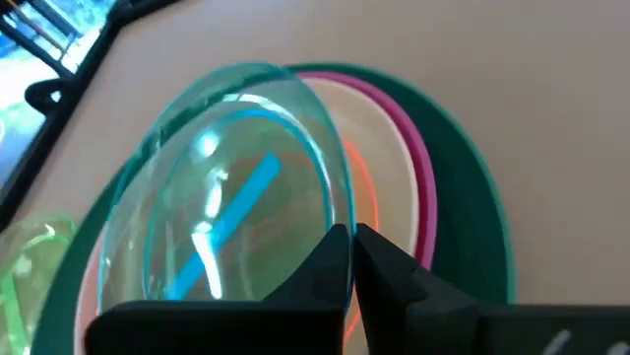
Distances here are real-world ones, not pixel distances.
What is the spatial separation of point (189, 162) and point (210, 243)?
0.150 feet

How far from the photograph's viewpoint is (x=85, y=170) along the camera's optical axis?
0.324 metres

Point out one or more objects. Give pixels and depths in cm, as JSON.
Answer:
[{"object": "small translucent teal plate", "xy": [236, 187], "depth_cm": 16.1}]

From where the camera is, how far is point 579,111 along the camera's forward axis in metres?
0.164

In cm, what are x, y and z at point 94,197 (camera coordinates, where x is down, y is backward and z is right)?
(1.6, -29.2, -20.6)

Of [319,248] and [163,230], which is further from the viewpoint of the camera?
[163,230]

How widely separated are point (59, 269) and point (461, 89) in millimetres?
272

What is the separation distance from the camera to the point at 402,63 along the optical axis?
0.757ft

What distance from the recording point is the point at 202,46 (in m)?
0.362

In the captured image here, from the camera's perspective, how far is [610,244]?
132mm

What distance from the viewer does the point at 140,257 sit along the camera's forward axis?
175mm

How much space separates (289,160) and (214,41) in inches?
10.75

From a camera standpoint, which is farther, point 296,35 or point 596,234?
point 296,35

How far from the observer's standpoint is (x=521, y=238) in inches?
5.71

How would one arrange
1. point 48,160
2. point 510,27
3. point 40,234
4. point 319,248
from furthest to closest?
point 48,160
point 40,234
point 510,27
point 319,248

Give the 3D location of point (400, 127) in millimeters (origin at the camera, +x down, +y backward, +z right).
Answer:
(-25, -151, 39)

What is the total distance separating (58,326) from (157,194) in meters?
0.091

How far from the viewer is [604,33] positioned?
0.183m
